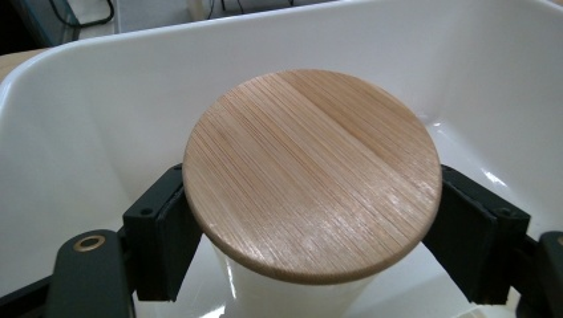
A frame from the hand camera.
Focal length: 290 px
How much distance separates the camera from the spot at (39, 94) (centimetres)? Approximately 10.4 centimetres.
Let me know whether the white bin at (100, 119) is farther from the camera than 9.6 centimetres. yes
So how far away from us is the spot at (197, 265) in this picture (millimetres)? The spot at (197, 265) sits about 154 millimetres away.
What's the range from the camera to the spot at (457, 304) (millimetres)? That's 145 millimetres.
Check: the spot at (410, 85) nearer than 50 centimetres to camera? yes
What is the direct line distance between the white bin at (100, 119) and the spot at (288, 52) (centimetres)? roughly 9.7 centimetres
